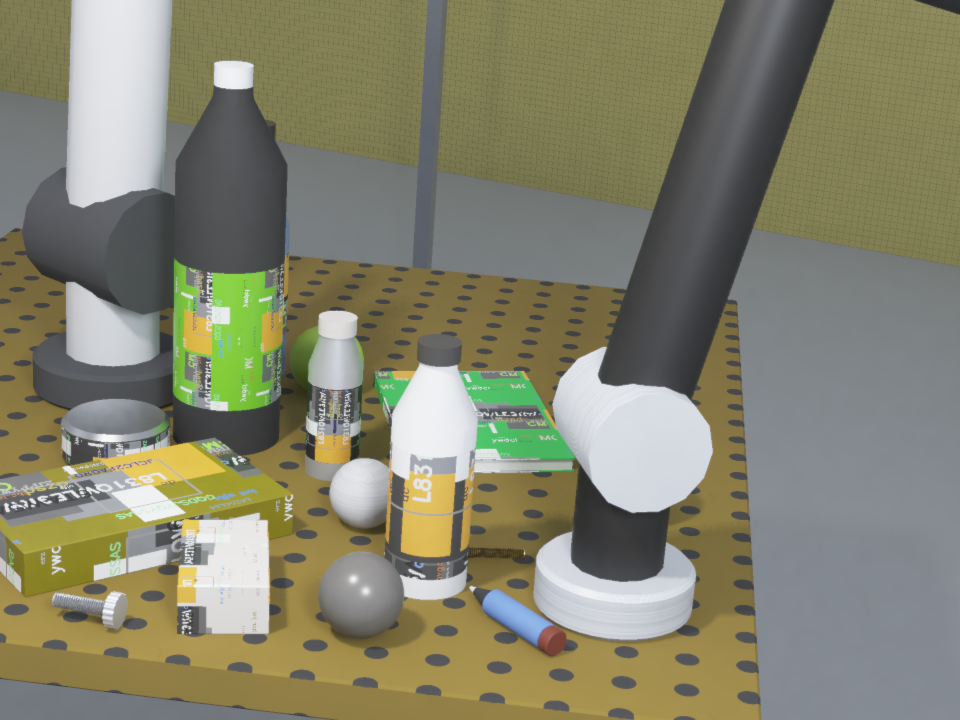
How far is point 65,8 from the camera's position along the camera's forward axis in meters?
5.504

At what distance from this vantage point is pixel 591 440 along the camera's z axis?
113.9 centimetres

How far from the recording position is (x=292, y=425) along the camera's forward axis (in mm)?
1507

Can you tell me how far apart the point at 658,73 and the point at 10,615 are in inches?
147.59

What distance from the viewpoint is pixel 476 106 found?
497.4cm

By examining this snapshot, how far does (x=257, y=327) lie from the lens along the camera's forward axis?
55.39 inches

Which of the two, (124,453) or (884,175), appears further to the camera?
(884,175)

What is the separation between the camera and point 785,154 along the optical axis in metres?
4.619

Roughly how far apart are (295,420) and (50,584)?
1.185ft

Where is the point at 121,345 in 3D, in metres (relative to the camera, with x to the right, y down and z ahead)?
(-0.306, -0.012, 1.509)

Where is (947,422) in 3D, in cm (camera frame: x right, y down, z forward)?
(90.9, 12.2, 344.1)

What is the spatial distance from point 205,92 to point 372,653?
4.396 metres

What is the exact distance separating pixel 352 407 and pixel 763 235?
11.141ft

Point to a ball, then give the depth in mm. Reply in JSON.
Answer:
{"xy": [361, 493], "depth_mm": 1296}

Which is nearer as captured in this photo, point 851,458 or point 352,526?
point 352,526

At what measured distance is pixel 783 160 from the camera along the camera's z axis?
4.626 metres

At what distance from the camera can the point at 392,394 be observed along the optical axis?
155.8 cm
